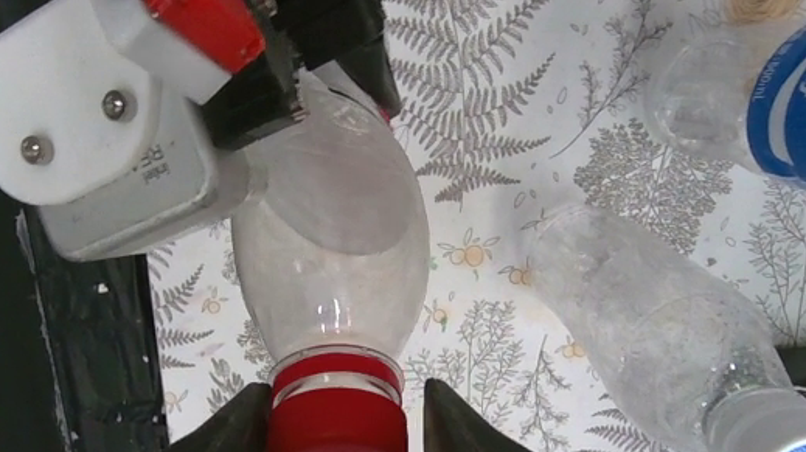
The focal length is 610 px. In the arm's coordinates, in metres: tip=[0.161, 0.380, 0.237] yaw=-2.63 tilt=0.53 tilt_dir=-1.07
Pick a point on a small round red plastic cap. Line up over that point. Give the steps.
Small round red plastic cap: at (337, 443)
Spot straight below the gripper: (347, 392)
Error right in the image ≈ -0.001 m
Error up in the image ≈ 0.002 m
Image right, in the arm's axes = (cos(yaw), sin(yaw)) = (cos(-2.63), sin(-2.63)) = (-0.872, -0.490)
Image up, in the arm's axes = (-sin(yaw), cos(yaw)) = (0.490, -0.872)
Move = error right × image right + error up × image up = -0.001 × (-0.872, -0.490) + 0.002 × (0.490, -0.872) = (0.002, -0.001) m
Target = tip + move = (0.161, 0.380) + (0.002, -0.001) = (0.163, 0.379) m
Length of the move = √(0.002² + (-0.001)²) = 0.002 m
Already lined up (within 0.02 m)? 0.002 < 0.02, so yes
